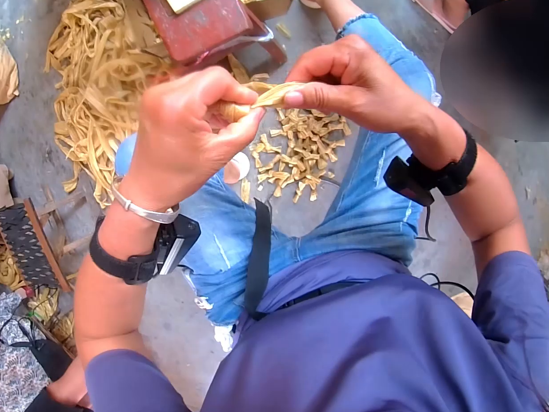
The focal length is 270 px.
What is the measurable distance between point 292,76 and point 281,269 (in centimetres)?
27.7

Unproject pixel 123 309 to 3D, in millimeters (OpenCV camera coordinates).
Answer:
(-143, 108, 228)

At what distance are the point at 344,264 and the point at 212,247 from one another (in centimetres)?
19.1

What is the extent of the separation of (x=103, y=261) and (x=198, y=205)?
6.84 inches

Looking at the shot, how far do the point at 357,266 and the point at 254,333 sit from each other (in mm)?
191

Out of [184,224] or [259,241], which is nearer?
[184,224]

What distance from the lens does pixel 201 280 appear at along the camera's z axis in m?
0.417

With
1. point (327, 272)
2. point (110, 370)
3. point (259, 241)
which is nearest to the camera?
point (110, 370)

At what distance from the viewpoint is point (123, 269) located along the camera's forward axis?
0.664 feet

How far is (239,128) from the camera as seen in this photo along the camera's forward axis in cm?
19.1

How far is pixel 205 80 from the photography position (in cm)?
15.6

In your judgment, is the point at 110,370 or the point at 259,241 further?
the point at 259,241

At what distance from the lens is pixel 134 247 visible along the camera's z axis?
0.198 metres

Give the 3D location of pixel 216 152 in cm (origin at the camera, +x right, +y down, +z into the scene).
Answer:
(-4.0, -3.7, 18.4)

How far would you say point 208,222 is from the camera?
372 mm

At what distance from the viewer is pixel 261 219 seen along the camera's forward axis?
462 mm

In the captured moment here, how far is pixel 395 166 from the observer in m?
0.271

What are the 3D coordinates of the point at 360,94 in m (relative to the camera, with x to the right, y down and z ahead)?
(0.066, -0.078, 0.182)

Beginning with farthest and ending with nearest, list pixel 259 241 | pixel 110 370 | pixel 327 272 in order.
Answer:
pixel 259 241
pixel 327 272
pixel 110 370

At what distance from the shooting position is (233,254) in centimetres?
39.8

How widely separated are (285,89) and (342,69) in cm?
4.8

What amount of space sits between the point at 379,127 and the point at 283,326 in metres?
0.197
